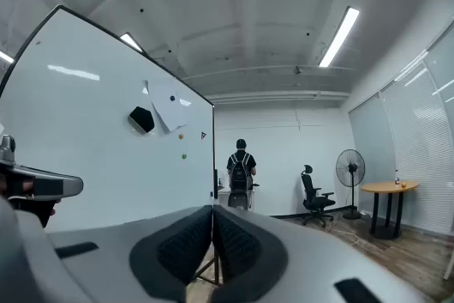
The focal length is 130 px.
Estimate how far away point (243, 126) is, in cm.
327.4
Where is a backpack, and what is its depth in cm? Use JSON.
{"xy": [240, 171], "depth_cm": 198.2}
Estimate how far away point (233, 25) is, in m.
2.085
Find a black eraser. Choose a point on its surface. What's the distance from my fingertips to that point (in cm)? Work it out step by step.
Where the fingertips would meet: pixel (203, 202), depth ≈ 10.7 cm
Black eraser: pixel (141, 119), depth ≈ 52.0 cm
Forward = object depth − fingertip depth = 52.0 − 10.7 = 41.3 cm
Right of the fingertips ≈ -29.9 cm
Down from the fingertips ≈ -14.8 cm
Straight-line distance = √(forward² + right² + down²) = √(41.3² + (-29.9)² + (-14.8)²) = 53.1 cm
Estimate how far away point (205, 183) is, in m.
0.919
